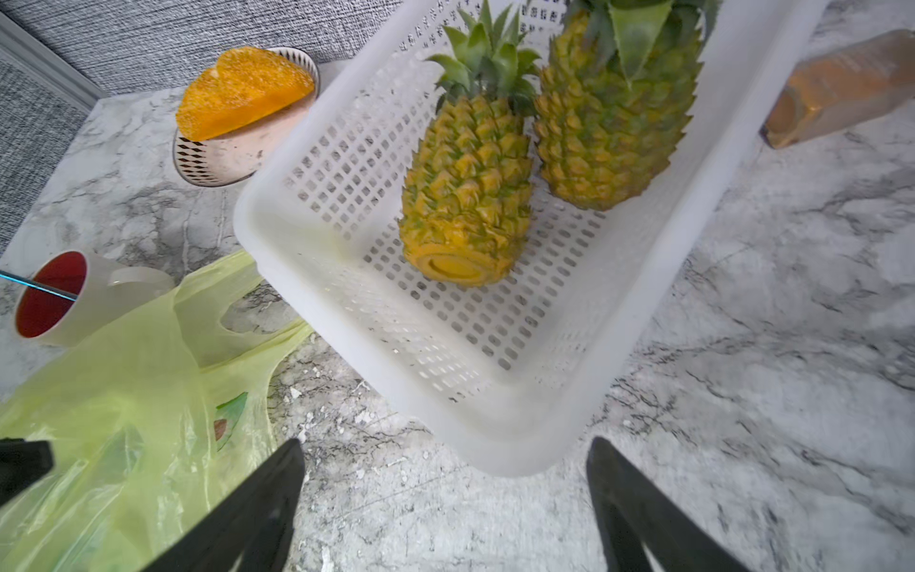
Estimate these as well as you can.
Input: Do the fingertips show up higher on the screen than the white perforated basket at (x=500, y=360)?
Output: no
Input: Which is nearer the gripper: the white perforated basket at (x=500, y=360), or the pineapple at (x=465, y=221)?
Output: pineapple
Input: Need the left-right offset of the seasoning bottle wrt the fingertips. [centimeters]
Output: right by 26.2
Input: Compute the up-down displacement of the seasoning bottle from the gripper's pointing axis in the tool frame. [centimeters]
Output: up by 8.8
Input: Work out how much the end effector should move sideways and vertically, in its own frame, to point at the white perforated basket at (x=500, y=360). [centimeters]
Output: right by 4.2; down by 8.2
